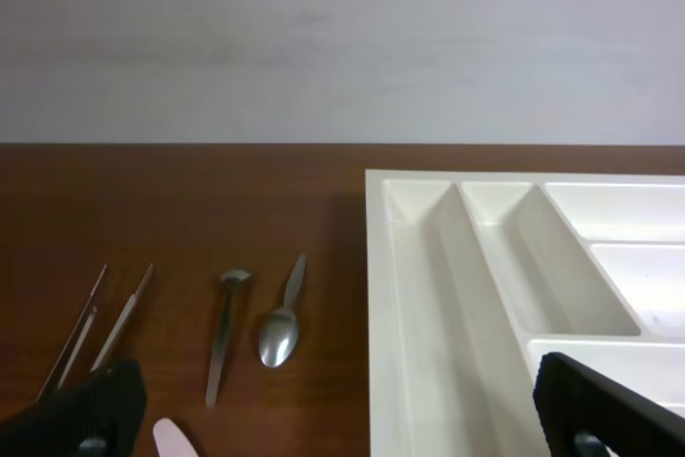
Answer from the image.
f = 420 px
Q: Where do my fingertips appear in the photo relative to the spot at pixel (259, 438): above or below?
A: Above
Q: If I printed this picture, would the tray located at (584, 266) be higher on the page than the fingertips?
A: Yes
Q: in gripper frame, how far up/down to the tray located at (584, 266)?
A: Down 9.6 cm
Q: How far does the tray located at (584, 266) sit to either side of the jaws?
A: Right 19.1 cm
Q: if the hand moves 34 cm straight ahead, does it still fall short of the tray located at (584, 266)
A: No
